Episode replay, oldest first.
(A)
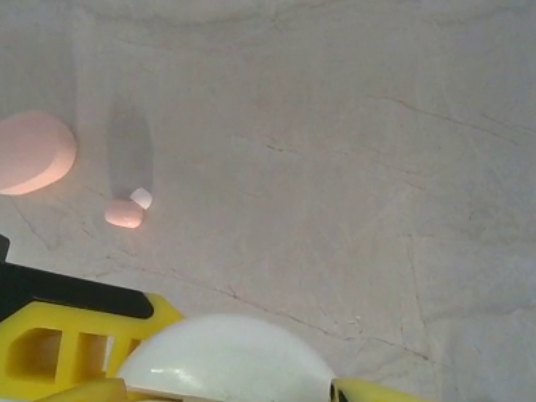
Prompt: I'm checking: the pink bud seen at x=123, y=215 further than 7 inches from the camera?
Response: Yes.

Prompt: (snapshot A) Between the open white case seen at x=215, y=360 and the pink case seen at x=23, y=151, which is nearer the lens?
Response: The open white case.

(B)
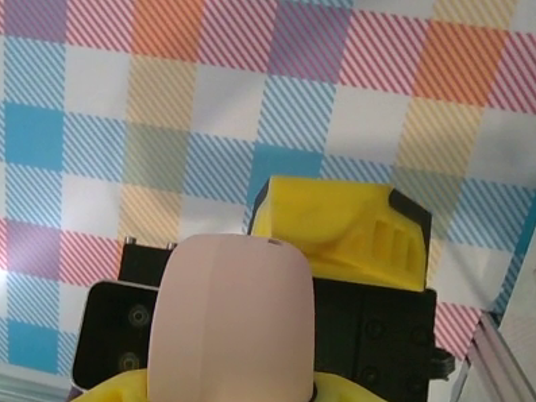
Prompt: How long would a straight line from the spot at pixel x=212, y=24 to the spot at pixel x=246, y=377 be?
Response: 24.4 inches.

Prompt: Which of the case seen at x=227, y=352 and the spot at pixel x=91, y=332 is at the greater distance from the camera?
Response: The spot at pixel x=91, y=332.

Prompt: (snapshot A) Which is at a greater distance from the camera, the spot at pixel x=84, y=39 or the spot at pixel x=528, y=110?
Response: The spot at pixel x=84, y=39.

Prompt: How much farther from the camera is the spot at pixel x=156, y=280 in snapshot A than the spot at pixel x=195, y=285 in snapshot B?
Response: 8.0 inches.

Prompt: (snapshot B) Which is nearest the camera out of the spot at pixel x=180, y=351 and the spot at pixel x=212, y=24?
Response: The spot at pixel x=180, y=351.

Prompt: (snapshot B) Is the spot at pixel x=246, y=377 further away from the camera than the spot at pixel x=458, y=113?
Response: No.

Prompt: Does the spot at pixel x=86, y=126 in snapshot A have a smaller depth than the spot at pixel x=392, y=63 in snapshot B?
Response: Yes.

